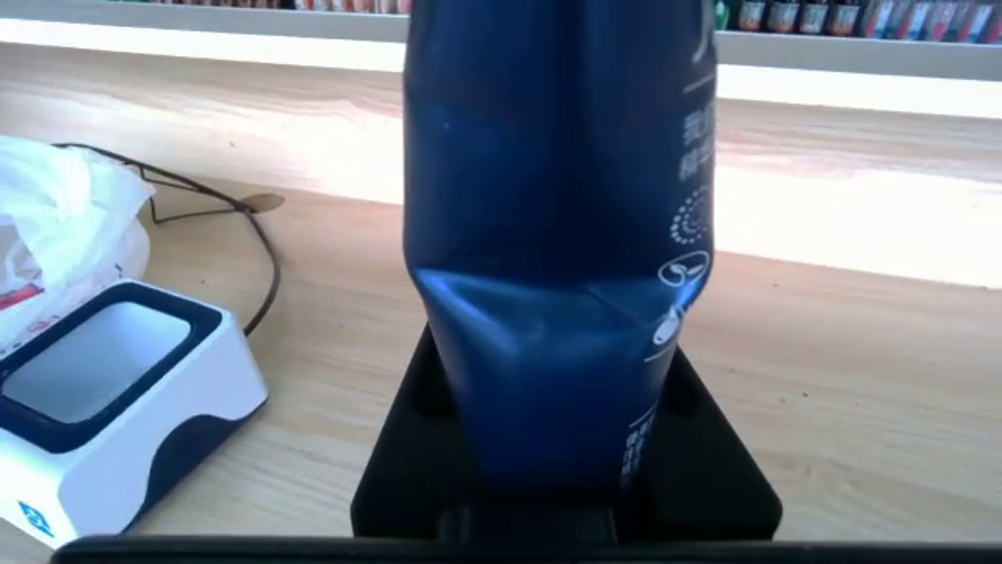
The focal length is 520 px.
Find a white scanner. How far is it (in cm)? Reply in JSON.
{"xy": [133, 384], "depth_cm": 24.2}
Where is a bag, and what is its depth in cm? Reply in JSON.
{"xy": [88, 259], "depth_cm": 35.0}
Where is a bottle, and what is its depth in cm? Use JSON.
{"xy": [561, 315], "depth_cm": 5.4}
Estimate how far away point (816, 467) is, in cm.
27.8
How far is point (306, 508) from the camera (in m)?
0.259
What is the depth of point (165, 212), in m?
0.526
